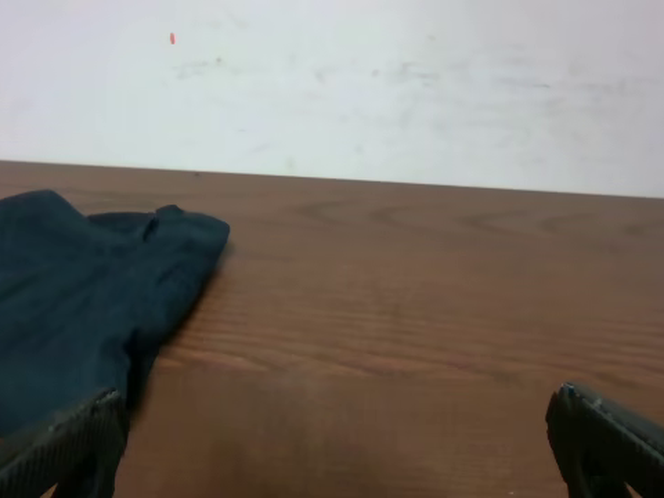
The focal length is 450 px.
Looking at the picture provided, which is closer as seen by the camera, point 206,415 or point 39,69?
point 206,415

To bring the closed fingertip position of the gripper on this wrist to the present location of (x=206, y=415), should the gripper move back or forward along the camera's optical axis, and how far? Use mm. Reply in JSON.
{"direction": "forward", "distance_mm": 187}

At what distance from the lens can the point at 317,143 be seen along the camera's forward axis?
59.0cm

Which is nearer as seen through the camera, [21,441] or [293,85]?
[21,441]

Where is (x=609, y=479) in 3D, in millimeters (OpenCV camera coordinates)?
(49, 40, 77)

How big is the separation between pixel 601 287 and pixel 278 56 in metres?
0.436

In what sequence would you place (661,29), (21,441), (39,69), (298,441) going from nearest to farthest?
(21,441)
(298,441)
(661,29)
(39,69)

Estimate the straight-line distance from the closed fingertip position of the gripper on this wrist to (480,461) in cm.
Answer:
21.1

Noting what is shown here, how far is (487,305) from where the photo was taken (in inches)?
15.47

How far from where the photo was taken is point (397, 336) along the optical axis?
1.156 ft

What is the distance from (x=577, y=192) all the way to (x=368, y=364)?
1.506ft

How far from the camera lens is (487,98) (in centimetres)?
54.7

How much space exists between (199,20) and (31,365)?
1.428 feet

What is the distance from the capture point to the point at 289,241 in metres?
0.469

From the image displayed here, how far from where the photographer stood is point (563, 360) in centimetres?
33.9

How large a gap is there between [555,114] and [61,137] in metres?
0.650

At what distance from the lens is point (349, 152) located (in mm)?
595

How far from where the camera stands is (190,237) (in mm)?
411

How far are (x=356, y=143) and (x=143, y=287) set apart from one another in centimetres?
35.3

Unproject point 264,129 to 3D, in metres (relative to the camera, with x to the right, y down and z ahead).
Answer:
(-0.087, -0.156, 0.588)

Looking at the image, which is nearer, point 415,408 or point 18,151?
point 415,408

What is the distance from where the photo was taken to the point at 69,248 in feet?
1.212

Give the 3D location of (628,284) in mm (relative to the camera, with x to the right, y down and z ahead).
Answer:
(292, 35, 433)

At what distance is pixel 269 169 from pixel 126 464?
0.431 metres

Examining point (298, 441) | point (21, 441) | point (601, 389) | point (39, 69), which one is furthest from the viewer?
point (39, 69)

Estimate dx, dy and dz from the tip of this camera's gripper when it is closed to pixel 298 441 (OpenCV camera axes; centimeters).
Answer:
(-2.1, 8.2, 17.4)

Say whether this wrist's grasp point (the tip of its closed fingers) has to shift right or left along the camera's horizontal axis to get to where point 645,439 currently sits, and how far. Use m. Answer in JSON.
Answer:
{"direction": "right", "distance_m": 0.049}
